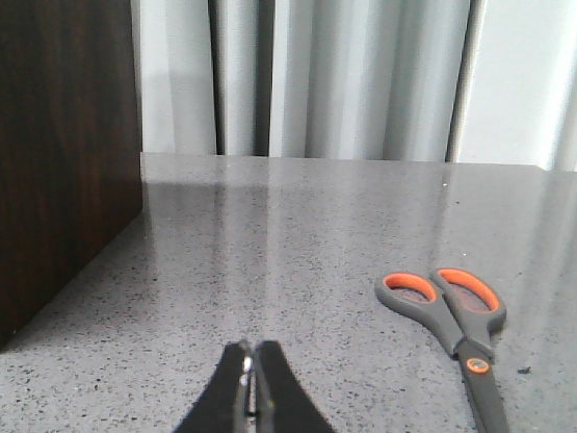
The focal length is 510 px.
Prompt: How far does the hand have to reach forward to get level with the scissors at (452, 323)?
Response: 16.7 cm

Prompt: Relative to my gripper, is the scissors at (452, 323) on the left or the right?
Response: right

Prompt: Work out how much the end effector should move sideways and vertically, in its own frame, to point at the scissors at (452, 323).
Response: 12.0 cm to the right, then 8.3 cm down

